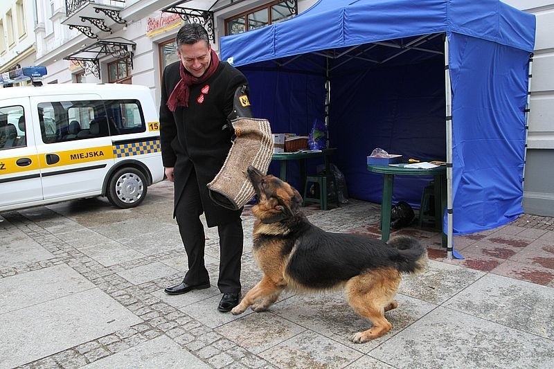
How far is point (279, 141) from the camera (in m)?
7.25
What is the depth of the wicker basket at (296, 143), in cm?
743.0
